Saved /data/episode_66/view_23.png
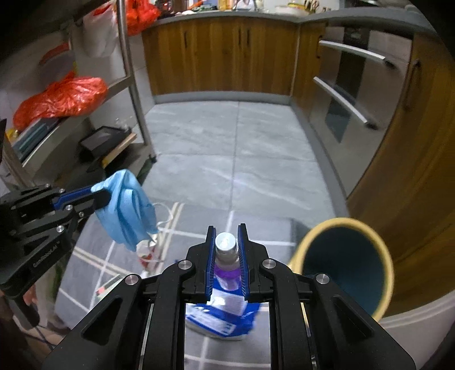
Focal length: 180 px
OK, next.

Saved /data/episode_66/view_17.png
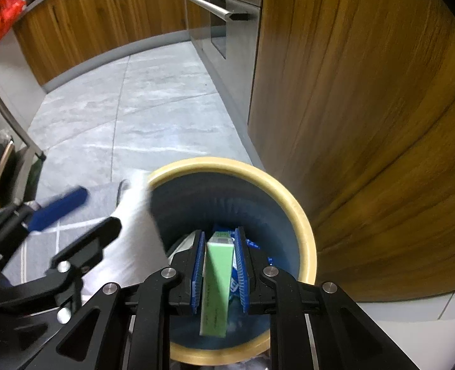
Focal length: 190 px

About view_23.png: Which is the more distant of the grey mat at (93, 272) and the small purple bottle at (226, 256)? grey mat
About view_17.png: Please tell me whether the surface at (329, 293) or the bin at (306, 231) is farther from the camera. bin at (306, 231)
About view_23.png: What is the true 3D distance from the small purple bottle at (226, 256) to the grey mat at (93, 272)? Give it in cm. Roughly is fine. 36
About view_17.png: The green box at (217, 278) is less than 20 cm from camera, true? Yep.
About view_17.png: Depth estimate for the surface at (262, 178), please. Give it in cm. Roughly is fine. 25
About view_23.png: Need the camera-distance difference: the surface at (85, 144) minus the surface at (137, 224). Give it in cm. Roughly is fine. 45
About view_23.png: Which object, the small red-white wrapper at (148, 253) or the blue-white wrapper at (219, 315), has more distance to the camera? small red-white wrapper
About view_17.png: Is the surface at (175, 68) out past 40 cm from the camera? Yep.
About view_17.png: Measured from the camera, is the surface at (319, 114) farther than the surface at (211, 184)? Nope.
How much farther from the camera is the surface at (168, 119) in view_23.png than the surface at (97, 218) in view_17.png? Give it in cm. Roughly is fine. 93
